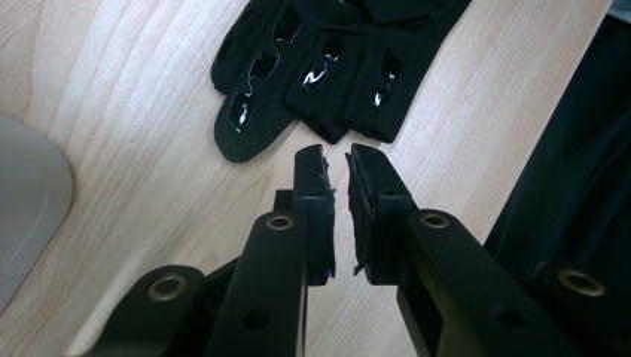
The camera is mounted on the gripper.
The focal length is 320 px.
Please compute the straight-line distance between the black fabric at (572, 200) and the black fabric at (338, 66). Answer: approx. 17.5 cm
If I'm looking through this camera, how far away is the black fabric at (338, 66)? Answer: approx. 16.2 cm
